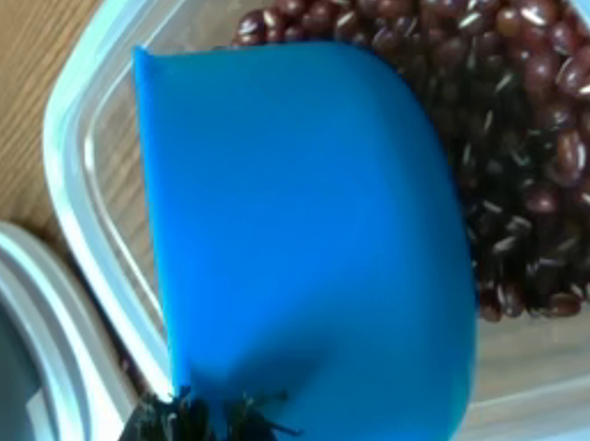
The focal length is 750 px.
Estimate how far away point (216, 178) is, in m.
0.107
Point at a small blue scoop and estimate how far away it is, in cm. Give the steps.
Position in the image: (301, 196)
Endpoints: (162, 284), (464, 240)
Apparent span = √((464 − 162)² + (284 − 240)²) = 305 px
True span ≈ 4.5 cm
Distance from the camera = focal length × true span ÷ apparent span = 750 × 4.5 ÷ 305 = 11.1 cm
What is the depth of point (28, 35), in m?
0.348
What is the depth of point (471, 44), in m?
0.138
